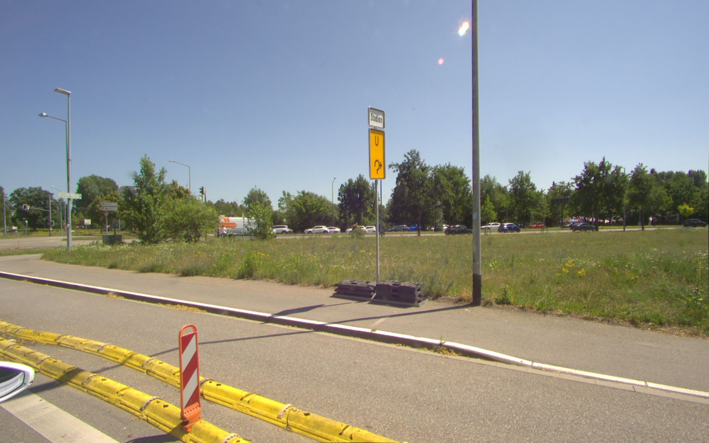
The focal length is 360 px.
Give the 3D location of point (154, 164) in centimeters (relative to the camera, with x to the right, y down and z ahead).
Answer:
(-1333, -408, 2410)

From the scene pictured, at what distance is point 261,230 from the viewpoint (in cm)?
3276

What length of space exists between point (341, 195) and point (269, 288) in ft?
205

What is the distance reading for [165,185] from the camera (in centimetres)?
2502

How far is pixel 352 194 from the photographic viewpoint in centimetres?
6920

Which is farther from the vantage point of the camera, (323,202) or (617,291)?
(323,202)

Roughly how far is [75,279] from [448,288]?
34.3 feet

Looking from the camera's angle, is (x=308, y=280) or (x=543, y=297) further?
(x=308, y=280)

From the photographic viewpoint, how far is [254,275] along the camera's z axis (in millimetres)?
9734

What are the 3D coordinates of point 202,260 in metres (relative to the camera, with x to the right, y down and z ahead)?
(-4.62, 0.94, 11.01)

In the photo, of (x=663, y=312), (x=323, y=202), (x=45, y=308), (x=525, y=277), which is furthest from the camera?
(x=323, y=202)

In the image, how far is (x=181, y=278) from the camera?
10246 millimetres

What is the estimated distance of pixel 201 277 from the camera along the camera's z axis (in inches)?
405

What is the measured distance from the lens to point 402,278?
751cm

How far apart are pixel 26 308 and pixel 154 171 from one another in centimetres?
1942

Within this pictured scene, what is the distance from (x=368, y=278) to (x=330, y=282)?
37.0 inches

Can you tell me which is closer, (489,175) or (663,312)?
(663,312)

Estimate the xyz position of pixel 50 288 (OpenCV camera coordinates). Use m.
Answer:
(-8.20, 1.55, 9.77)

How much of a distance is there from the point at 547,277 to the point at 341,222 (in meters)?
68.1

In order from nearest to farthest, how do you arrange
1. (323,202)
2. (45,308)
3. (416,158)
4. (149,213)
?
(45,308) → (149,213) → (416,158) → (323,202)

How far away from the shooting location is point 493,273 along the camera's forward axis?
9869mm

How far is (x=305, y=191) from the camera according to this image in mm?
67379

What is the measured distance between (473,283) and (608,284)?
2.47 metres
